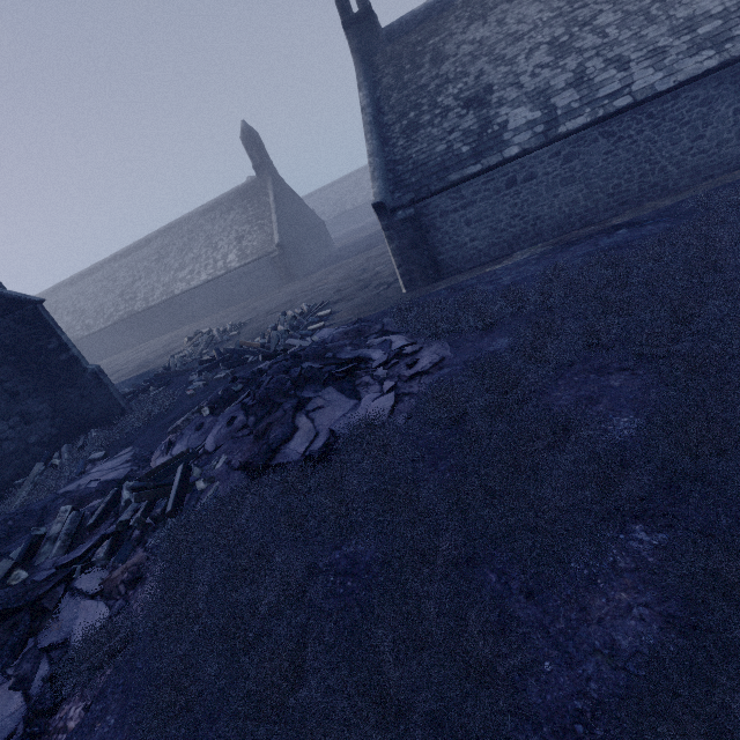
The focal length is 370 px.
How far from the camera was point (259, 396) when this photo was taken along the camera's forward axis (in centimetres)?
855

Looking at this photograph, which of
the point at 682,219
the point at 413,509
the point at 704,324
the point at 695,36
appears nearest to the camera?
the point at 413,509

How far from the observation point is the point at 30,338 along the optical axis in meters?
11.5

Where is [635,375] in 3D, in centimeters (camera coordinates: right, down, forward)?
(370, 7, 516)

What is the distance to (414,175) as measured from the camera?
1259 centimetres

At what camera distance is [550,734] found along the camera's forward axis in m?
2.50

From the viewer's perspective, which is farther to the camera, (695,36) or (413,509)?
(695,36)

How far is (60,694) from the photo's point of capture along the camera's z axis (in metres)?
4.02

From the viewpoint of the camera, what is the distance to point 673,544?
2875mm

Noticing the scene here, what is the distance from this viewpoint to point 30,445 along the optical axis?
37.4 feet

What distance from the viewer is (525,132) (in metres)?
11.4

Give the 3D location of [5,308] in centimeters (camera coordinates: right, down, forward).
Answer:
(-1096, -186, 1112)

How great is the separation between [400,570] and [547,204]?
12.4 metres

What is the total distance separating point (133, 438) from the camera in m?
11.7

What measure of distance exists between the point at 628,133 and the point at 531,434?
1143 cm

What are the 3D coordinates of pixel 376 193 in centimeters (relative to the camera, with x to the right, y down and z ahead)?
(22, -604, 1266)

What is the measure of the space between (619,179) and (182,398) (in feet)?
53.2

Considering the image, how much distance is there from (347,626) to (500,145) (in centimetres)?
1318

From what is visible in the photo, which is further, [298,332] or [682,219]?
[298,332]

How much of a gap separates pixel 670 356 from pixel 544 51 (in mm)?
12249

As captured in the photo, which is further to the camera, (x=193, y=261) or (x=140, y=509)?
(x=193, y=261)

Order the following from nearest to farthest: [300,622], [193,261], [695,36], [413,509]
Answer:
[300,622], [413,509], [695,36], [193,261]

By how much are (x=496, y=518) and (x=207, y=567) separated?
3.67m
